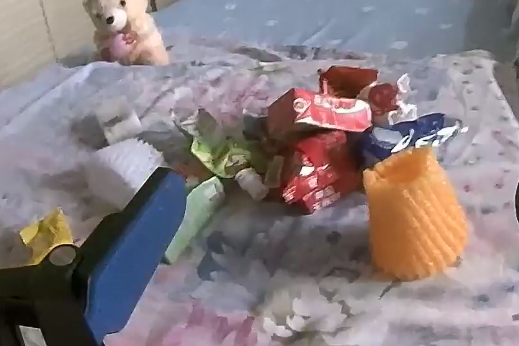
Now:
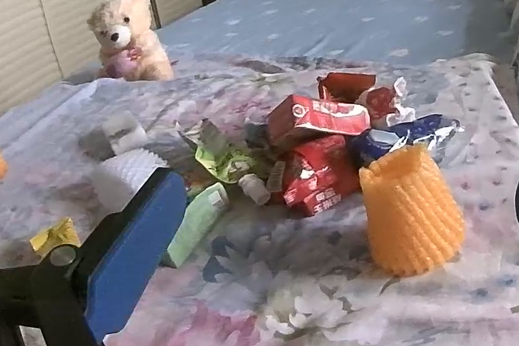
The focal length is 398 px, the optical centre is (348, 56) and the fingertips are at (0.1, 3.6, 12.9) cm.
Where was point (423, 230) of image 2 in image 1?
[427, 235]
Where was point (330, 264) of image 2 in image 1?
[330, 264]
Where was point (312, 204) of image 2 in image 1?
[310, 202]
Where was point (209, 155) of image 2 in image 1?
[205, 147]
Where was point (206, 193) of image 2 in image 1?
[202, 187]
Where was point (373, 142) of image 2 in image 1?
[376, 141]
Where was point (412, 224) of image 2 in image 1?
[416, 229]
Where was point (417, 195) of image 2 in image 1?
[423, 200]
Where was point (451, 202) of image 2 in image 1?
[456, 207]
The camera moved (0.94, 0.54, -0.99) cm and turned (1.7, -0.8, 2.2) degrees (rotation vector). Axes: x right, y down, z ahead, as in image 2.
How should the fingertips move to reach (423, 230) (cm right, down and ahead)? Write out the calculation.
Same point in image 1: (427, 235)
Lens distortion: too large to triangulate
Depth ≈ 22.5 cm
Right of the camera ≈ 4.6 cm
Down from the camera ≈ 10.7 cm
From the fingertips = (right, down, depth) − fingertips = (4.6, 10.7, 22.5) − (0.1, 3.6, 12.9) = (4.5, 7.1, 9.6) cm
Would closing now pinch that exact spot? no
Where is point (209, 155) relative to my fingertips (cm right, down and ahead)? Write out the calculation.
Same point in image 1: (205, 147)
Lens distortion: too large to triangulate
Depth ≈ 34.5 cm
Right of the camera ≈ -12.9 cm
Down from the camera ≈ 9.2 cm
From the fingertips = (right, down, depth) − fingertips = (-12.9, 9.2, 34.5) − (0.1, 3.6, 12.9) = (-13.0, 5.6, 21.6) cm
Would closing now pinch that exact spot? no
